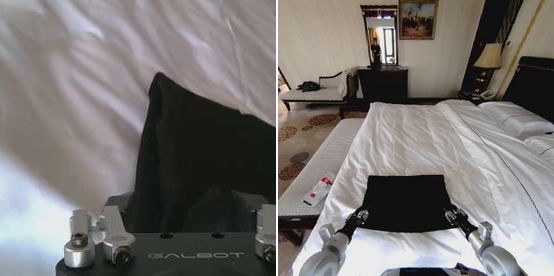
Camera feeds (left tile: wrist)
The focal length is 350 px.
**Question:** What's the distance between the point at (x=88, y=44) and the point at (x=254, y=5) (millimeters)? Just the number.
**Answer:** 756

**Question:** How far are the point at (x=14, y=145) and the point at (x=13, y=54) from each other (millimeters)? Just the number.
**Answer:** 137

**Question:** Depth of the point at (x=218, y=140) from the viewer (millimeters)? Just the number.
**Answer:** 381

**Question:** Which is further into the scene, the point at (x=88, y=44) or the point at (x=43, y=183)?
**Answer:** point at (x=88, y=44)

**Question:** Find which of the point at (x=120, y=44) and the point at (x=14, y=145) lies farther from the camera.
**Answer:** point at (x=120, y=44)

